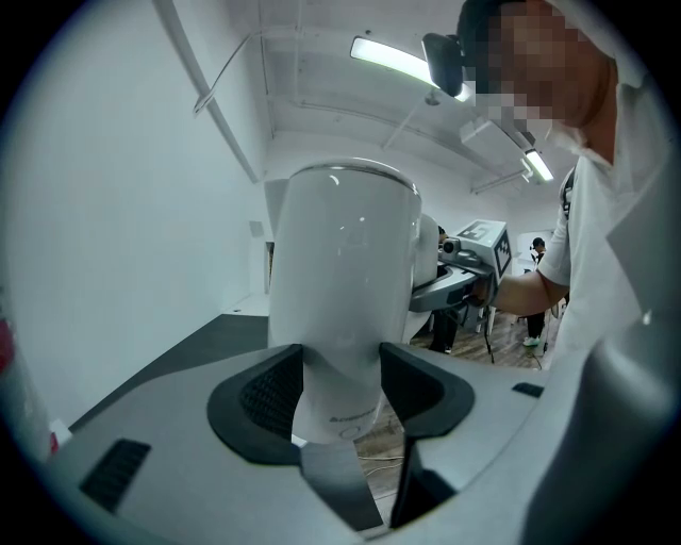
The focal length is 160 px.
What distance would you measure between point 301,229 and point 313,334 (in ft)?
0.209

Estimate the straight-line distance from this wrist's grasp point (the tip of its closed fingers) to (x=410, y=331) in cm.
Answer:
9.1

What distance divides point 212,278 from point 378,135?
2776 mm

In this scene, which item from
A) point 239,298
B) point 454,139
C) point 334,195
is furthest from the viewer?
point 454,139

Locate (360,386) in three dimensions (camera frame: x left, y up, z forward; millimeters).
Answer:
(-14, -84, 98)

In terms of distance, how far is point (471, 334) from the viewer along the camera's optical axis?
7.404 ft

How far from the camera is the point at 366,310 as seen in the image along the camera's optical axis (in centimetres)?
9.3

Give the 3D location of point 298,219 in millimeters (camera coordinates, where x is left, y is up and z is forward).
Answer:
(25, 29, 92)

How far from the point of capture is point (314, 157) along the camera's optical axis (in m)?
1.999

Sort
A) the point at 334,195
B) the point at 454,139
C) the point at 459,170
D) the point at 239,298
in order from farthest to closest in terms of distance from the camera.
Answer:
the point at 459,170
the point at 454,139
the point at 239,298
the point at 334,195

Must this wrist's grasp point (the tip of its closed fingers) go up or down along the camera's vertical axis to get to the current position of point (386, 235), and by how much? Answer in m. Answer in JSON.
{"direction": "up", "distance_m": 0.073}

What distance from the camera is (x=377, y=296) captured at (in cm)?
9.4

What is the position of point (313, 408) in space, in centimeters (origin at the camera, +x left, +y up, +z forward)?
(2.0, -10.7, 9.8)

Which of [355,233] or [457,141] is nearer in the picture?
[355,233]

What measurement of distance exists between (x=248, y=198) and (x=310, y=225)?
6.417 ft

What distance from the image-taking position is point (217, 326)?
2.896ft

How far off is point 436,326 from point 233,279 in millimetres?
2414

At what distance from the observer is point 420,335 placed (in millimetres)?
2416

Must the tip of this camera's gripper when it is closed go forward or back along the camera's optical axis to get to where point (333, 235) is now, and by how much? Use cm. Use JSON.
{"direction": "back", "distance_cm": 2.3}

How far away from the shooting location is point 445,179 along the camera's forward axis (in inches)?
98.41

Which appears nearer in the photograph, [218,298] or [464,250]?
[464,250]

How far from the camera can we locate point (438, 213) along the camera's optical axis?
8.059 feet

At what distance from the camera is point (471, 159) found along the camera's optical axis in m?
2.131

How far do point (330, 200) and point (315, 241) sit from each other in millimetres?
24

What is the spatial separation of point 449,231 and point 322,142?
257.7 cm

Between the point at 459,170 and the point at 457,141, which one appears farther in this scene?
the point at 459,170

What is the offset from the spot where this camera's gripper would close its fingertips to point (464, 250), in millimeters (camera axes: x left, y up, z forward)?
(-178, 80, 94)
